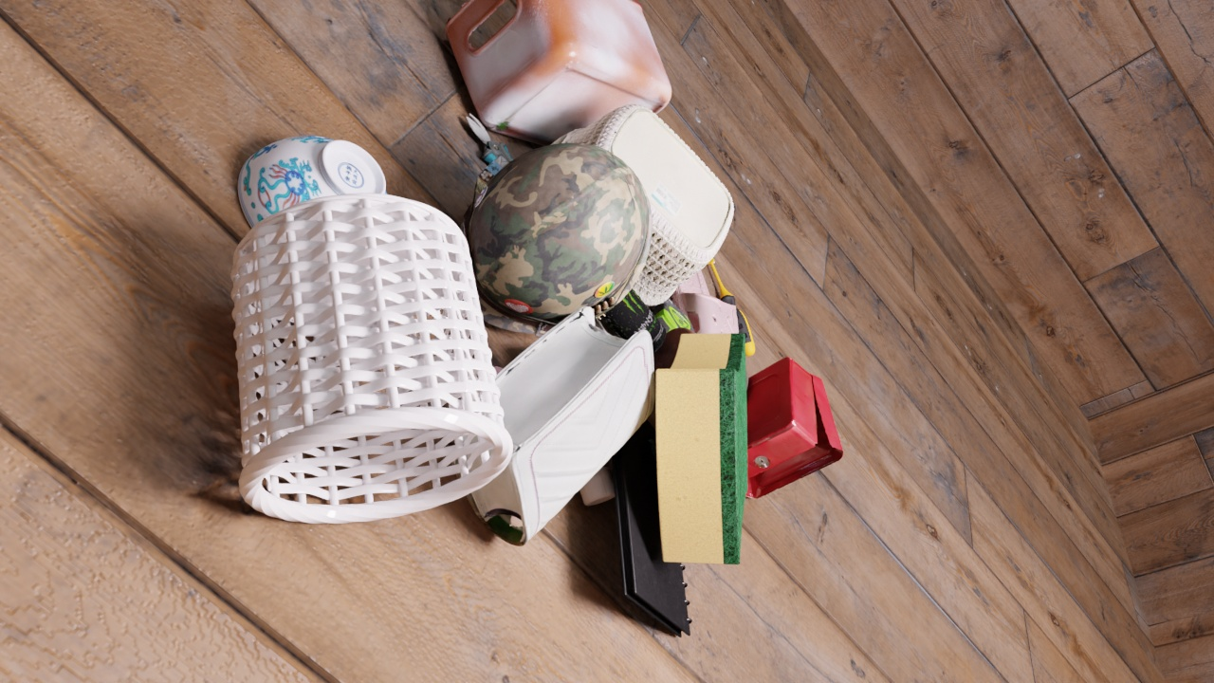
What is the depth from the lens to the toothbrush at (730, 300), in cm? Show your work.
Edge pixels: (710, 262), (754, 353)
True span parallel to the image plane ≈ 15.8 cm
Apparent span = √((754 − 710)² + (353 − 262)²) = 101 px
Focal length ≈ 870 px
Depth = focal length × true span / apparent span = 870 × 15.8 / 101 = 136.1 cm
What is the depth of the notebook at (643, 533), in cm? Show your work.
Edge pixels: (649, 422), (675, 634)
True span parallel to the image plane ≈ 22.9 cm
Apparent span = √((675 − 649)² + (634 − 422)²) = 214 px
Depth = focal length × true span / apparent span = 870 × 22.9 / 214 = 93.1 cm
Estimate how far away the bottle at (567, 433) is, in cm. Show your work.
Edge pixels: (545, 347), (544, 524)
True span parallel to the image plane ≈ 18.9 cm
Apparent span = √((545 − 544)² + (524 − 347)²) = 177 px
Depth = focal length × true span / apparent span = 870 × 18.9 / 177 = 92.9 cm
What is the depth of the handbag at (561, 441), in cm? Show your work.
Edge pixels: (647, 331), (473, 506)
True span parallel to the image plane ≈ 22.9 cm
Apparent span = √((647 − 473)² + (506 − 331)²) = 247 px
Depth = focal length × true span / apparent span = 870 × 22.9 / 247 = 80.7 cm
